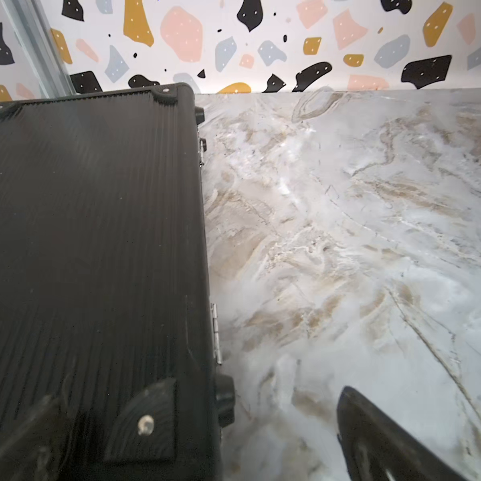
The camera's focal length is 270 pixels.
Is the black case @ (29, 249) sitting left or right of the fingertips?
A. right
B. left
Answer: B
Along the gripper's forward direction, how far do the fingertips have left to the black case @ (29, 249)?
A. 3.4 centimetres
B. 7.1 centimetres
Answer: B
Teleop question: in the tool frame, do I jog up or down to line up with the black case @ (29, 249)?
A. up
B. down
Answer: A
